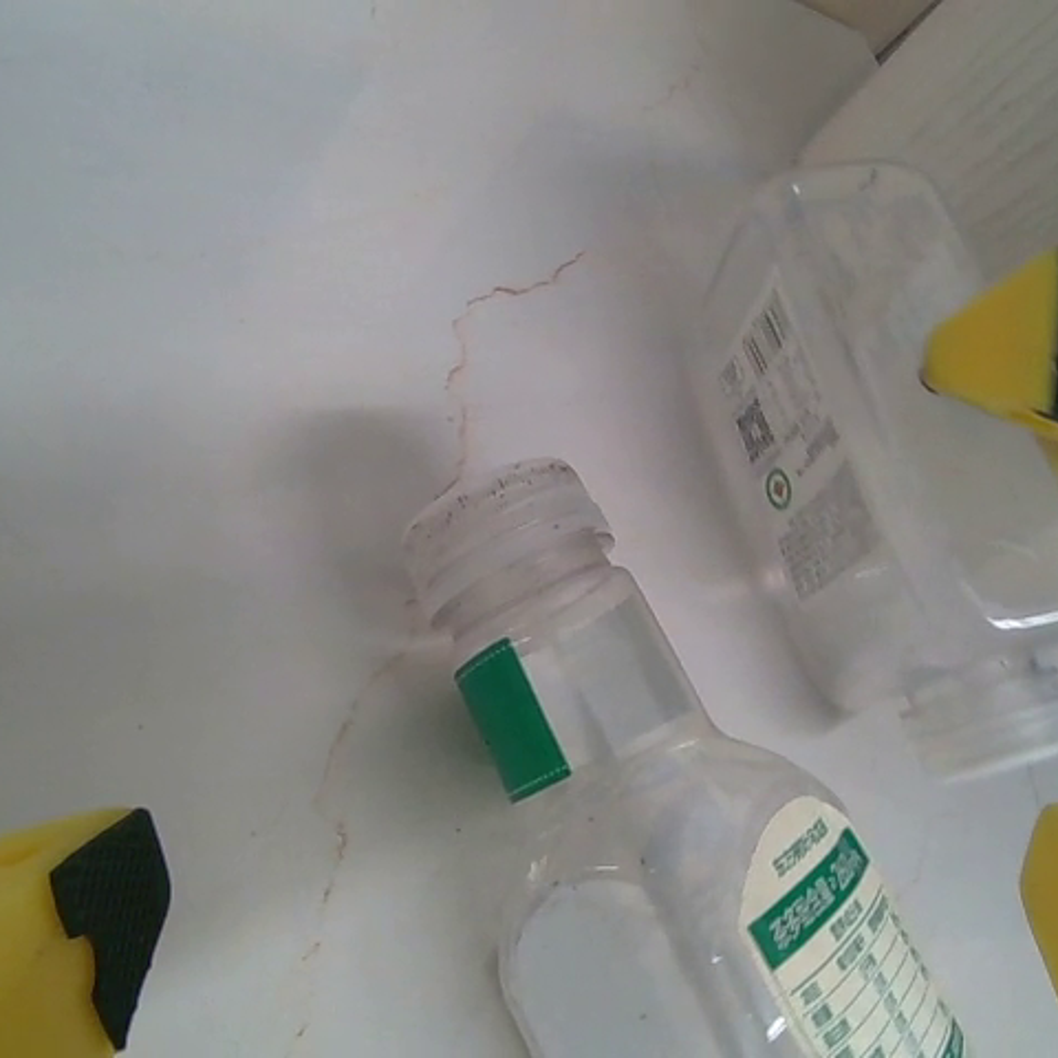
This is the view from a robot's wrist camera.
Is the bottle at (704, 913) supposed to come closer to the camera or go farther from the camera to get to the white label at (818, 512)?
=> Farther.
What camera-frame translation would place the bottle at (704, 913) exactly where the green-printed label at (799, 915) is (left/right, up/down, forward/back)? Report lengths in centimetres.
=> Right 1.5 cm, down 0.3 cm, forward 0.5 cm.
which way does the white label at (818, 512) move in the image to get to the green-printed label at (799, 915), up or down?
=> Down.
